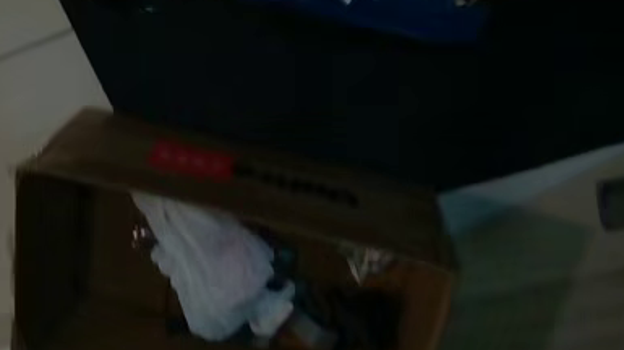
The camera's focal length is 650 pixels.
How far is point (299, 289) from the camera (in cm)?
76.1
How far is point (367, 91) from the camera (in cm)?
71.7
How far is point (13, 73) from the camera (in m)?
0.761
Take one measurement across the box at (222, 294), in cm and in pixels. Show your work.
Real size ≈ 41.9 cm
Opposite edges: (17, 245), (435, 345)
Size in the image = √((435 − 17)² + (345 − 245)²) = 430 px
